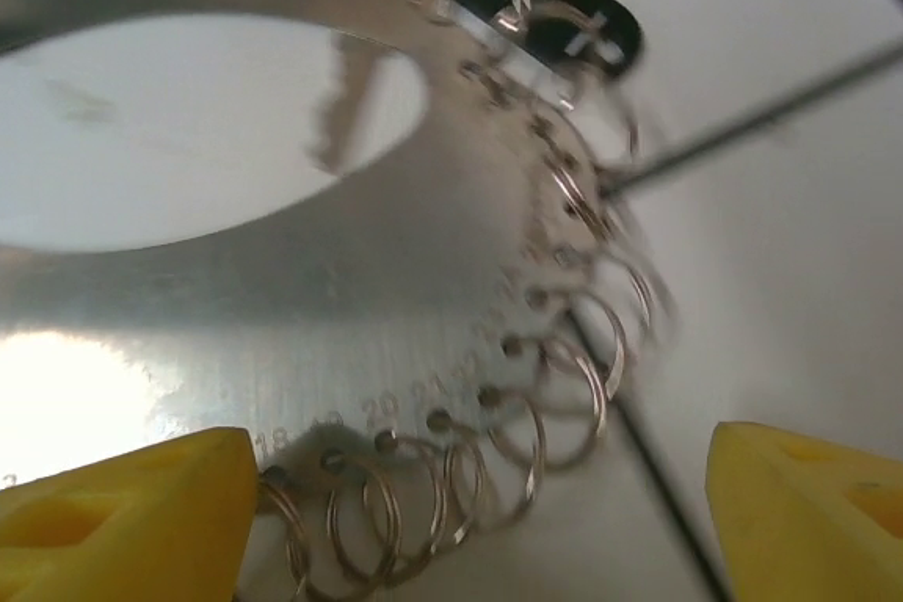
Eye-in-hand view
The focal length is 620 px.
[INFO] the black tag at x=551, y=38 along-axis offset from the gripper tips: 7 cm
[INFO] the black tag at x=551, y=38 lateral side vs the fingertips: Right
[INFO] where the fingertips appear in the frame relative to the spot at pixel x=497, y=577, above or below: Above
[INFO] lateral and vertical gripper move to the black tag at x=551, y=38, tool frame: Right 2 cm, up 5 cm
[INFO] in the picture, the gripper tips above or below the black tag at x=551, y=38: Below
